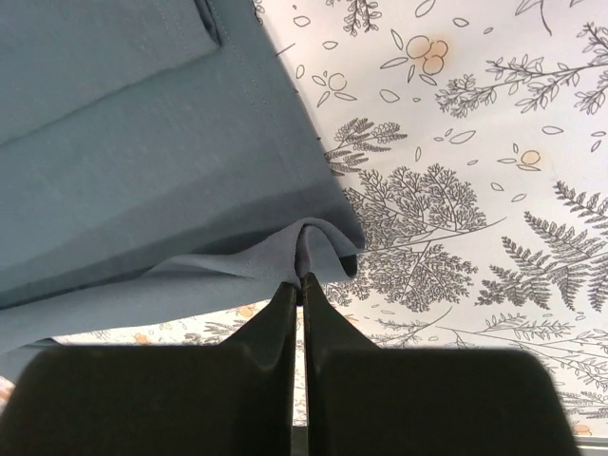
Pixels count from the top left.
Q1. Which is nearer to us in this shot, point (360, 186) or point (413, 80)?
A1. point (413, 80)

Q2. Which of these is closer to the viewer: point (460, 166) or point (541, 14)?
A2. point (541, 14)

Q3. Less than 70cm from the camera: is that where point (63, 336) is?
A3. yes

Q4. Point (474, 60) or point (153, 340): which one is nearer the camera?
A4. point (474, 60)

